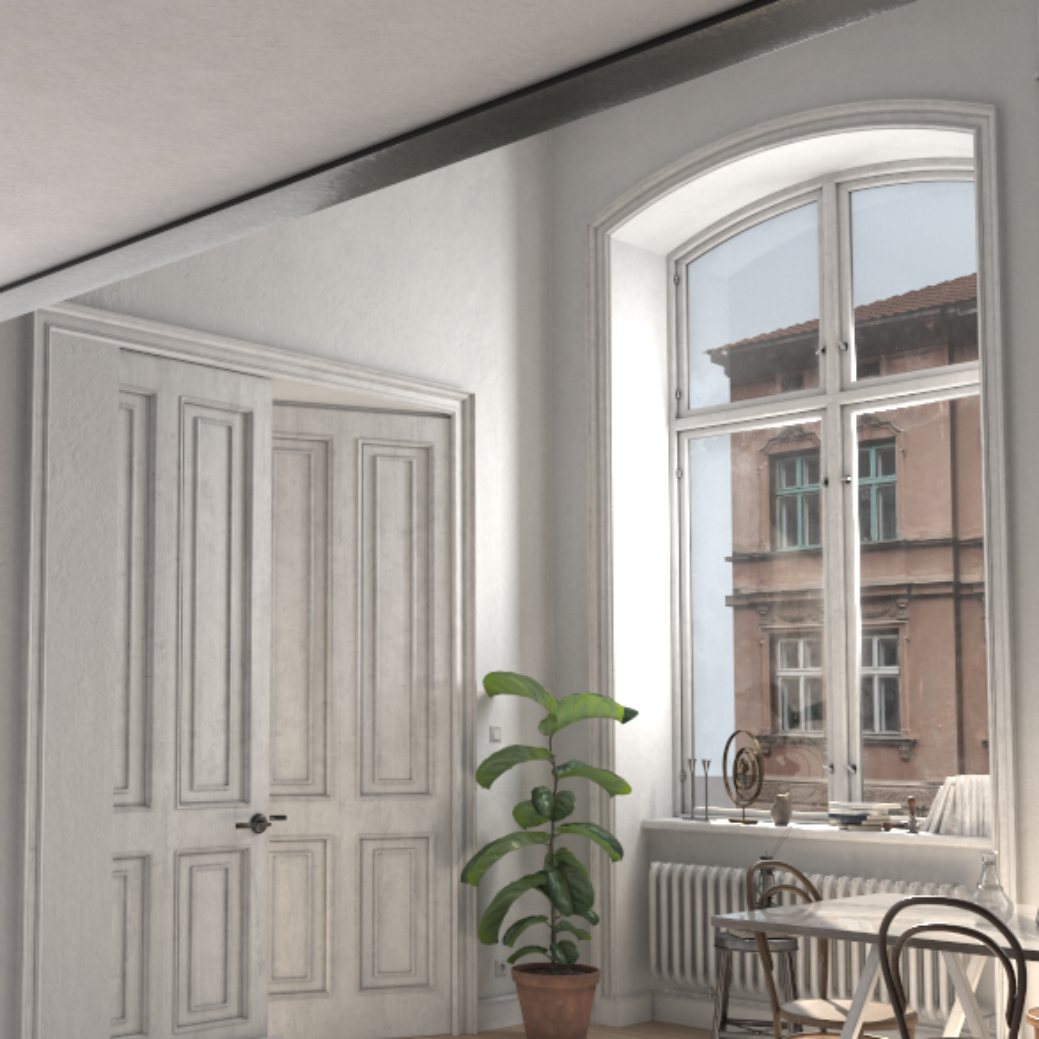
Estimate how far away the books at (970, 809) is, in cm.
644.5
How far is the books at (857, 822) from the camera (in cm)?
681.2
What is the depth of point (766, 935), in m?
6.487
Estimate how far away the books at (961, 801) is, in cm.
650.1
